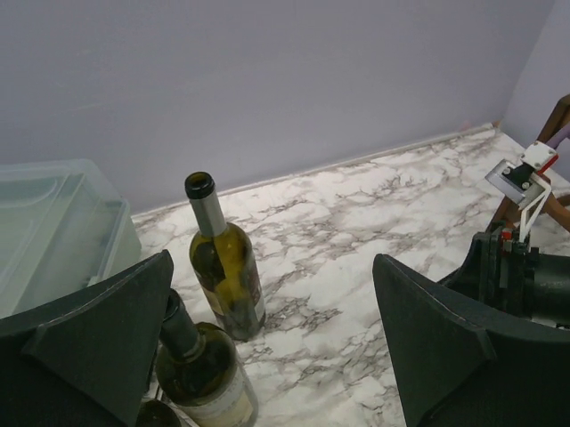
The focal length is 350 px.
(1) Estimate how much forward motion is left before the fingertips draw level with the translucent plastic box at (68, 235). Answer in mm.
Solution: 181 millimeters
(2) How far ahead of the fingertips, along the gripper's axis, is the dark green wine bottle at (200, 374)? Answer in mm.
Solution: 7 millimeters
